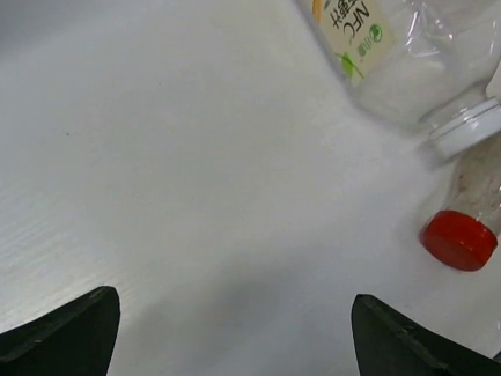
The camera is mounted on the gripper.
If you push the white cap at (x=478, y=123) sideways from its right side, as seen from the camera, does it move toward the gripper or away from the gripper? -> toward the gripper
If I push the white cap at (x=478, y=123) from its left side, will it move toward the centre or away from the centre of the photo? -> away from the centre
